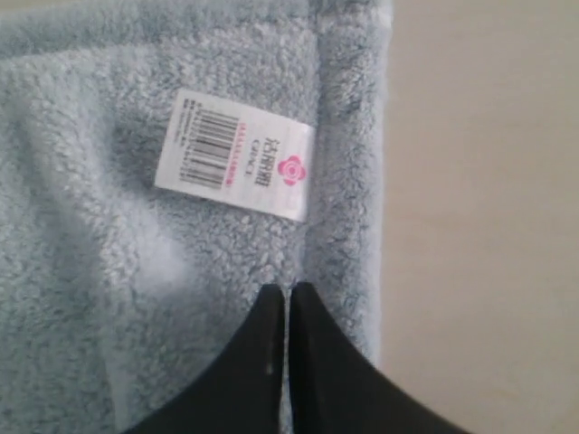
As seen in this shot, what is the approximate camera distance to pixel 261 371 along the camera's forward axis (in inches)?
3.04

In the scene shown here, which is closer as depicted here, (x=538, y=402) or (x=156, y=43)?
(x=538, y=402)

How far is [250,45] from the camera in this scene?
0.154m

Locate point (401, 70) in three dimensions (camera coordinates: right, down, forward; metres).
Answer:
(0.037, -0.042, 0.146)

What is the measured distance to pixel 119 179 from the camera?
0.149 meters

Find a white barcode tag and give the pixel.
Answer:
(235, 154)

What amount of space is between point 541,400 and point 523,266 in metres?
0.037

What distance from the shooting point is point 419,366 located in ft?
0.430

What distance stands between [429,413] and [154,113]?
0.124m

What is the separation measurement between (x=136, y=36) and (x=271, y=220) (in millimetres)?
82

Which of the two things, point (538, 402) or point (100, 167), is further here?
point (100, 167)

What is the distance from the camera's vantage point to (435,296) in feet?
0.438

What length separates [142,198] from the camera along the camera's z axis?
0.148m

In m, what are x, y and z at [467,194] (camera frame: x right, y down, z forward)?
(0.055, -0.001, 0.137)

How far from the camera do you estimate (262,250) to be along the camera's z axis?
14.1 centimetres

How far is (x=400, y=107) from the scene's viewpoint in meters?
0.144

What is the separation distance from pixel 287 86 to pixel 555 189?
0.088 m
